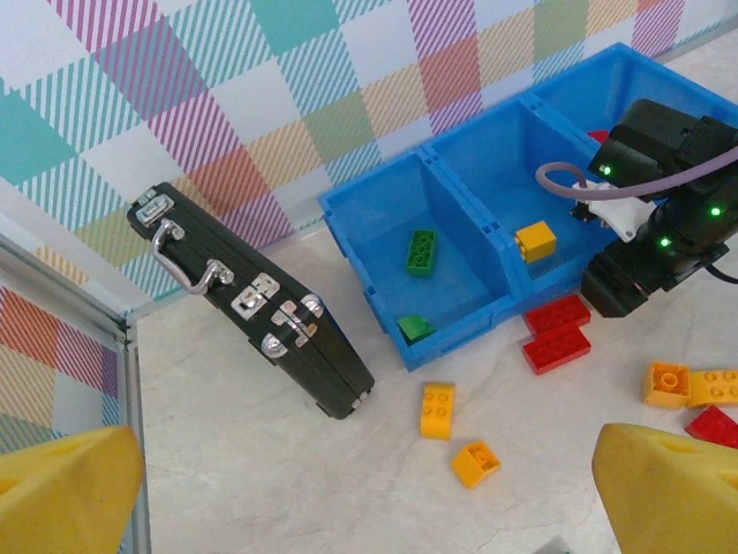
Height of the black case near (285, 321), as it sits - 22.9 centimeters
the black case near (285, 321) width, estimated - 6.0 centimeters
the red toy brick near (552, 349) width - 3.7 centimeters
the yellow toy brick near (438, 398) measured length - 5.8 centimeters
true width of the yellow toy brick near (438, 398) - 3.1 centimeters
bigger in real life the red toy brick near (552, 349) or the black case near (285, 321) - The black case
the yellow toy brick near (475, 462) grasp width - 4.3 centimeters
